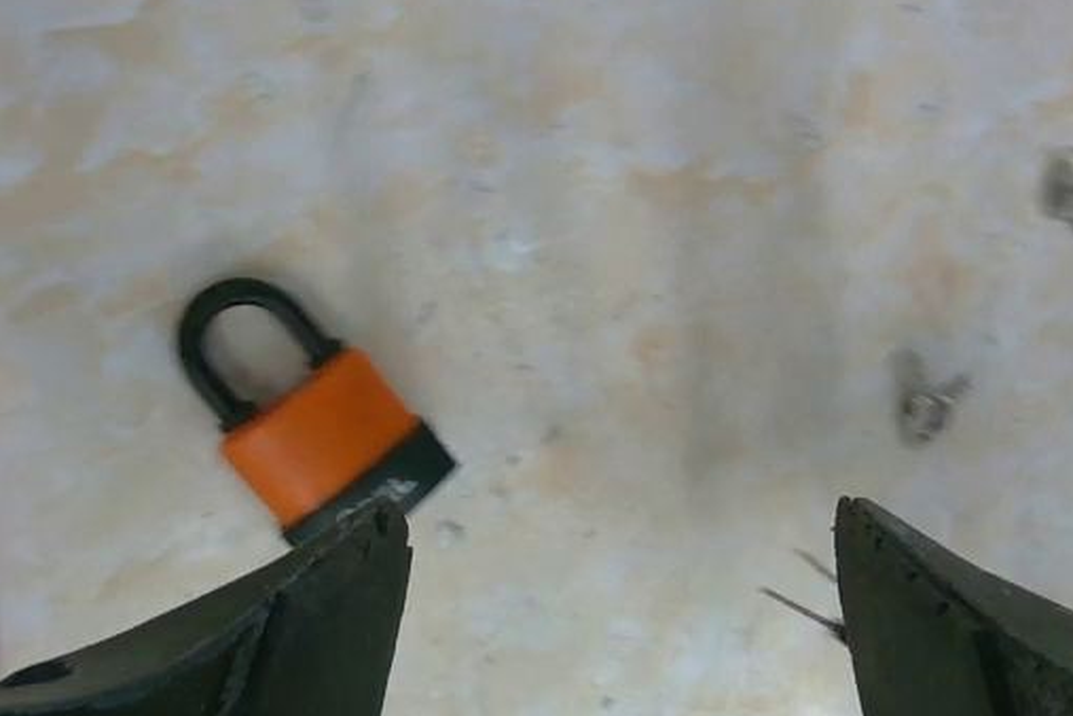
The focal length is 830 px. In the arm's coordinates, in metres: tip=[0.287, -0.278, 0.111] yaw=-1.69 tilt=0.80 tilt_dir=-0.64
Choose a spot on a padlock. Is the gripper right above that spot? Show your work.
Padlock: pixel (337, 445)
Spot straight below the gripper: (466, 417)
Gap right in the image ≈ -0.039 m
Gap up in the image ≈ 0.001 m
Image right, in the arm's axes = (cos(yaw), sin(yaw)) = (cos(-1.69), sin(-1.69)) = (-0.119, -0.993)
Image up, in the arm's axes = (-sin(yaw), cos(yaw)) = (0.993, -0.119)
Move = gap right * image right + gap up * image up = -0.039 * (-0.119, -0.993) + 0.001 * (0.993, -0.119) = (0.006, 0.039) m
New position = tip + move = (0.287, -0.278) + (0.006, 0.039) = (0.293, -0.239) m
Length of the move = sqrt(0.006^2 + 0.039^2) = 0.039 m
Lined up (within 0.02 m)? 0.039 >= 0.02, so no
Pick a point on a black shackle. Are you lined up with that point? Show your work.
Black shackle: pixel (242, 291)
Spot straight below the gripper: (466, 417)
Gap right in the image ≈ -0.057 m
Gap up in the image ≈ 0.038 m
Image right, in the arm's axes = (cos(yaw), sin(yaw)) = (cos(-1.69), sin(-1.69)) = (-0.119, -0.993)
Image up, in the arm's axes = (-sin(yaw), cos(yaw)) = (0.993, -0.119)
Move = gap right * image right + gap up * image up = -0.057 * (-0.119, -0.993) + 0.038 * (0.993, -0.119) = (0.045, 0.052) m
New position = tip + move = (0.287, -0.278) + (0.045, 0.052) = (0.332, -0.226) m
Length of the move = sqrt(0.045^2 + 0.052^2) = 0.069 m
Lined up (within 0.02 m)? 0.069 >= 0.02, so no
